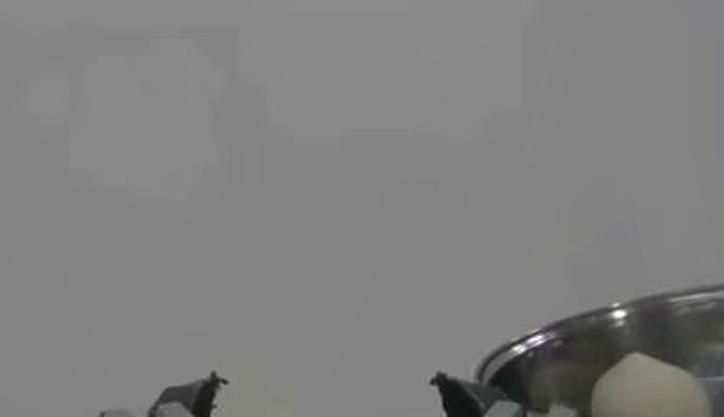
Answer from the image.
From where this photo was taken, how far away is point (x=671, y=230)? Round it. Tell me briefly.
Estimated at 0.70 m.

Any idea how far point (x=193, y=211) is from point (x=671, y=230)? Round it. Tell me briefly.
About 0.54 m, straight-line.

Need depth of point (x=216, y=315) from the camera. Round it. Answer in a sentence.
Point (x=216, y=315) sits about 0.62 m away.

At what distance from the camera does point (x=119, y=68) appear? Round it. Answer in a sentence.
It's about 0.62 m away.

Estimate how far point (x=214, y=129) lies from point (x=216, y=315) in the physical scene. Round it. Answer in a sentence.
I get 0.20 m.

